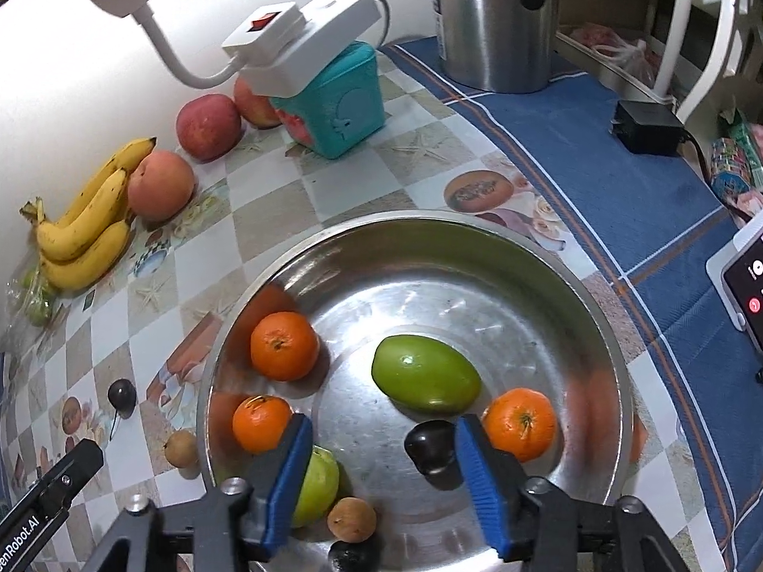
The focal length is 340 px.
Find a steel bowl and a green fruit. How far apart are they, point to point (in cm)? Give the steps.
Steel bowl: pixel (464, 281), depth ≈ 19.8 cm
Green fruit: pixel (421, 373), depth ≈ 15.9 cm
Gap across the image ≈ 5.9 cm
Depth gap = 19.8 − 15.9 = 3.9 cm
Total distance = √(gap across the image² + depth gap²) = √(5.9² + 3.9²) = 7.1 cm
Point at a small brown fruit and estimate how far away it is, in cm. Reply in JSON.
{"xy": [350, 519], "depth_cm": 15.1}
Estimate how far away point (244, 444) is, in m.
0.169
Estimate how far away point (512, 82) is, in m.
0.248
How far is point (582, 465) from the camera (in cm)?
14.7
